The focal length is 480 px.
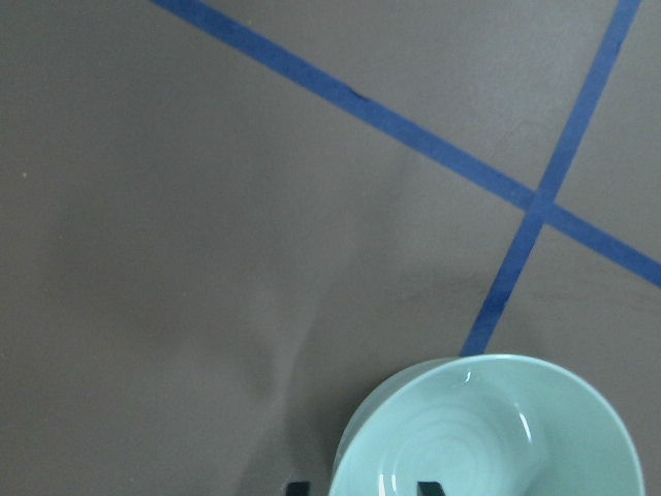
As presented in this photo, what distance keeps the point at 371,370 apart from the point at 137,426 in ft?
0.320

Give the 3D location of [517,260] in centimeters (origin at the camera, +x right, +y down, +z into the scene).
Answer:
(8.4, 0.5, 21.4)

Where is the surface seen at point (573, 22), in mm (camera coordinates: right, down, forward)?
(111, -104, 218)

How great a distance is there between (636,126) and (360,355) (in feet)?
0.545

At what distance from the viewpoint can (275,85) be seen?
199mm

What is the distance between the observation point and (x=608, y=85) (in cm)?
22.0

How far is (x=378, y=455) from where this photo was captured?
7.94 inches

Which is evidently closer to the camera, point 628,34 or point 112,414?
point 112,414

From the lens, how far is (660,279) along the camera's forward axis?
224 millimetres

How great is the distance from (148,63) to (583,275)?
0.685ft

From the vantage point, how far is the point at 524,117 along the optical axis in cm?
21.5

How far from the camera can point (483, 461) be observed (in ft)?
0.686

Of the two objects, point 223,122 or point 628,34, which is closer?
point 223,122

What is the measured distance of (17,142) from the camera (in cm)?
18.5

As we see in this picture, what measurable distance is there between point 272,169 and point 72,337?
103 millimetres

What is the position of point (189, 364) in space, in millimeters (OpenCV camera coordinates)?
(-57, 46, 194)

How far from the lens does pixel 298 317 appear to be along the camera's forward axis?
20.1 centimetres

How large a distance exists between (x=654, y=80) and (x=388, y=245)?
0.491ft

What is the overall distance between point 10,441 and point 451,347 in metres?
0.182

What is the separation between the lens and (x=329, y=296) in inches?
7.96

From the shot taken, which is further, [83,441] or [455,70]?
[455,70]
